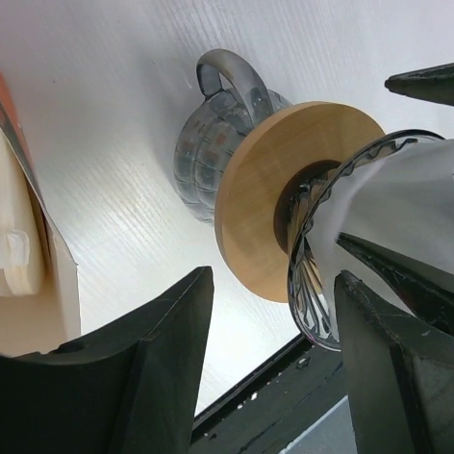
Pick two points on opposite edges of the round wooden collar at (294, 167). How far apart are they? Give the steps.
Real size ≈ 10.1 cm
Edge pixels: (233, 272), (332, 103)
Size in the image = √((332 − 233)² + (272 − 103)²) = 196 px
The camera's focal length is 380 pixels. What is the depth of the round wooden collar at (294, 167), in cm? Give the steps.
Depth = focal length × real size ÷ size in the image = 380 × 10.1 ÷ 196 = 19.6 cm
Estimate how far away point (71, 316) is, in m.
0.149
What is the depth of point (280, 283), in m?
0.217
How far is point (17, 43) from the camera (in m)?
0.204
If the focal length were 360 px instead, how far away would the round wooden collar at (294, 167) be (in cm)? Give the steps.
Depth = focal length × real size ÷ size in the image = 360 × 10.1 ÷ 196 = 18.6 cm
